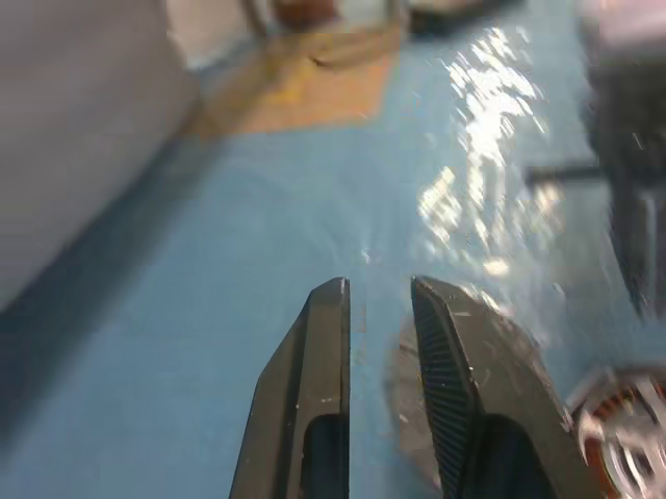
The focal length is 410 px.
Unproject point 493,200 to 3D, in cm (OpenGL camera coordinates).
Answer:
(14.0, 4.6, -35.5)

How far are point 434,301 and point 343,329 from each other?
2.1 centimetres

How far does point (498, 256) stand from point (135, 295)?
334mm

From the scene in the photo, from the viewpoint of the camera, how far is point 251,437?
6.2cm

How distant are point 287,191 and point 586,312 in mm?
308

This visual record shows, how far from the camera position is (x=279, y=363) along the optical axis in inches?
2.93

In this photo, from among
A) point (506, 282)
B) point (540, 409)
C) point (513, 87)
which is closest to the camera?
point (540, 409)

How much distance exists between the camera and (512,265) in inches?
11.85

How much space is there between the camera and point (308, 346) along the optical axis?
0.07 m

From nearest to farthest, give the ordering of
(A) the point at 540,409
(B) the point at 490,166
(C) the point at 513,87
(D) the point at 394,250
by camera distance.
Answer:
(A) the point at 540,409 < (D) the point at 394,250 < (B) the point at 490,166 < (C) the point at 513,87

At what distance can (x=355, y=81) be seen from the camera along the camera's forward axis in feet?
2.02

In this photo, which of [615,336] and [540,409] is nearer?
[540,409]

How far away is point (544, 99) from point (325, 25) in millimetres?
585

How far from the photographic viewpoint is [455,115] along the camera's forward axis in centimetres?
47.0

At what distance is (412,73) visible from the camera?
0.58m

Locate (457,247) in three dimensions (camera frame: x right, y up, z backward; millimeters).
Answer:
(100, 4, -328)

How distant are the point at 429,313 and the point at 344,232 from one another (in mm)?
294

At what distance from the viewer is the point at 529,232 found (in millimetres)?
318

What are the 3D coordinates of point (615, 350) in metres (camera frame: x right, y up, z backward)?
(0.166, -0.058, -0.236)

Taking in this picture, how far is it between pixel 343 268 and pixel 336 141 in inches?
8.51

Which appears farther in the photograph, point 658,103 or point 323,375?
point 658,103

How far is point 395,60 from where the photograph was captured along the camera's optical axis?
0.63 metres

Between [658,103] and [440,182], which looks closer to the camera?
[658,103]
